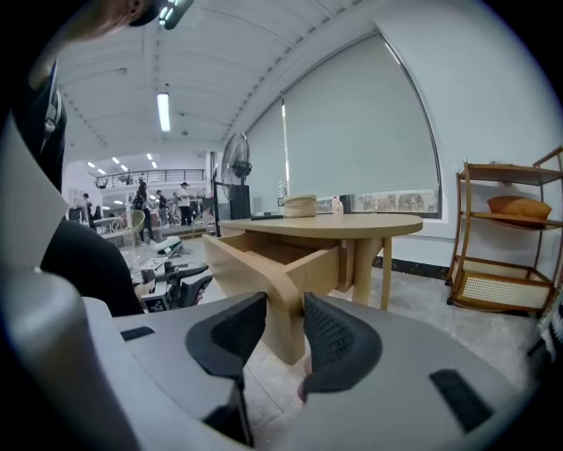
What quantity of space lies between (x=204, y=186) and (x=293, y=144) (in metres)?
5.225

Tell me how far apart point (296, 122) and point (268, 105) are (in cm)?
119.1

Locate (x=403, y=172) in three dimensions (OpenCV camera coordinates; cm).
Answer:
(104.6, -45.6, 91.4)

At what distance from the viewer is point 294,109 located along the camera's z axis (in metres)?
1.798

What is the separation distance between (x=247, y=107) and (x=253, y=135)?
674mm

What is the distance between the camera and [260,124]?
264.2cm

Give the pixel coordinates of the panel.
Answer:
(264, 273)

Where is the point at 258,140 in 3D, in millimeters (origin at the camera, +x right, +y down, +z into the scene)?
(-632, -1933, 2791)

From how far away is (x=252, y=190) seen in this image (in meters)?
3.254

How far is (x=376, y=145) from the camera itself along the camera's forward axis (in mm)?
1046

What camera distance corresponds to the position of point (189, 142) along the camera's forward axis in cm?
342.0

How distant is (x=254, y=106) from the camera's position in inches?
91.56

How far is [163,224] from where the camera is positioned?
162.94 inches

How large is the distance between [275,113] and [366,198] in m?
2.338

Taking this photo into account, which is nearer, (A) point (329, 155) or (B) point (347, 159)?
(B) point (347, 159)

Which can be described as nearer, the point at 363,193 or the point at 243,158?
the point at 363,193

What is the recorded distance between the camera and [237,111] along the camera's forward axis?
8.890 ft

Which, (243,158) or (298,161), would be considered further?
(298,161)
